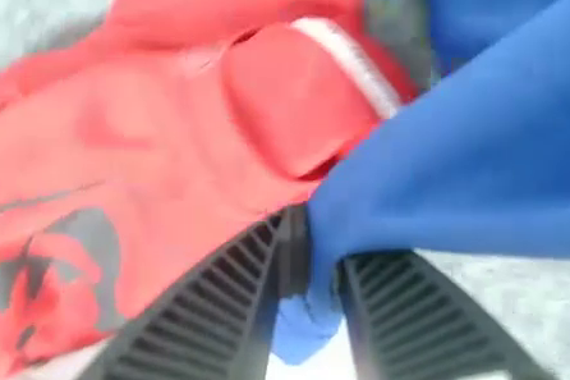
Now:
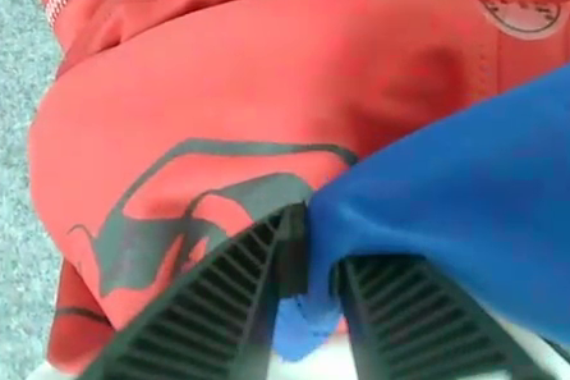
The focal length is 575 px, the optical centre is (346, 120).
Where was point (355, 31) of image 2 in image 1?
[86, 99]
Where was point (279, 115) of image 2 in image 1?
[55, 169]
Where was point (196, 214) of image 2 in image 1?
[30, 252]
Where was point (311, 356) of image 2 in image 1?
hidden
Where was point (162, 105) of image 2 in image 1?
out of view
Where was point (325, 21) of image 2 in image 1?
[66, 98]
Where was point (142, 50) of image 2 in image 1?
out of view
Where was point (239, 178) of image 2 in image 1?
[46, 218]
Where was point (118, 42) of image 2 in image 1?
out of view
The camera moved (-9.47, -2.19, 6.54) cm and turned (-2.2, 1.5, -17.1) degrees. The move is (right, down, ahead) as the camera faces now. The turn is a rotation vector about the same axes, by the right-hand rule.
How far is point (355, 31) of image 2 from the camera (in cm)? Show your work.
Same point in image 1: (86, 99)
Lens distortion: small
Without the rotation = (86, 99) rotated by (2.2, -1.5, 17.1) degrees = (88, -2)
Disparity in x = 88 - 355 = -267 px
Pixels from centre = 88 - 346 = -258 px
Depth = (focal length · move right - pixels from centre · move ahead) / disparity = (575 · (-9.47) - (-258) · 6.54) / (-267) = (-5445.25 - (-1687.32)) / (-267) = -3757.93 / (-267) = 14.1 cm
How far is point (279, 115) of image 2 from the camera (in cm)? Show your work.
Same point in image 1: (55, 169)
Lens distortion: small
Without the rotation = (55, 169) rotated by (2.2, -1.5, 17.1) degrees = (38, 57)
Disparity in x = 38 - 279 = -241 px
Pixels from centre = 38 - 346 = -308 px
Depth = (focal length · move right - pixels from centre · move ahead) / disparity = (575 · (-9.47) - (-308) · 6.54) / (-241) = (-5445.25 - (-2014.32)) / (-241) = -3430.93 / (-241) = 14.2 cm
